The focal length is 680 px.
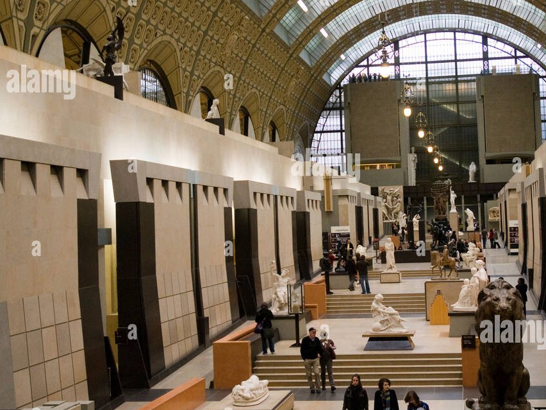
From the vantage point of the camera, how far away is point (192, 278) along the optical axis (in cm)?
1856

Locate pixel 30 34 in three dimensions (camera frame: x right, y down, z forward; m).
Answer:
(-8.17, -5.74, 23.57)

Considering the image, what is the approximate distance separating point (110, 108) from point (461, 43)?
57.8 meters

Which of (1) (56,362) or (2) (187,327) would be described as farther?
(2) (187,327)

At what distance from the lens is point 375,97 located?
65778 millimetres

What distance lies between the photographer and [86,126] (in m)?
14.7

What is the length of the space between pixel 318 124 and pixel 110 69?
2054 inches

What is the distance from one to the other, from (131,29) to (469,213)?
24177 millimetres

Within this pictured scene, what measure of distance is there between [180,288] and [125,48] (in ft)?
50.8

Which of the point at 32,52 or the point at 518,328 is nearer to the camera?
the point at 518,328

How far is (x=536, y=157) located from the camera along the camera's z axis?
88.3 feet

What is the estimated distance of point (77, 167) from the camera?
43.1 ft

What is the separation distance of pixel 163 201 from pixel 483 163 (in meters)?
52.4

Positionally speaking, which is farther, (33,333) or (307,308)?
(307,308)

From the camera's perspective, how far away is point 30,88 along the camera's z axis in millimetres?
12519

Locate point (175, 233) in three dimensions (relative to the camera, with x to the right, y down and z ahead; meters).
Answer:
(-2.45, 0.71, 17.49)

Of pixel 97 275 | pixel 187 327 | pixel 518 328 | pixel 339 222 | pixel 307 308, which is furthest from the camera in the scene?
pixel 339 222

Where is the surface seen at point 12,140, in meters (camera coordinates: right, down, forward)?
(-4.06, -1.00, 10.94)

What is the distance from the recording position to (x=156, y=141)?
18066mm

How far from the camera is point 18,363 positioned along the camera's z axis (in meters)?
10.8

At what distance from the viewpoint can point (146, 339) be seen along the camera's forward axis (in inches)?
594

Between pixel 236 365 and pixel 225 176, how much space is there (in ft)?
26.4

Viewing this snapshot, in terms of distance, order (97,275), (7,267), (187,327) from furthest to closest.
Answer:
1. (187,327)
2. (97,275)
3. (7,267)
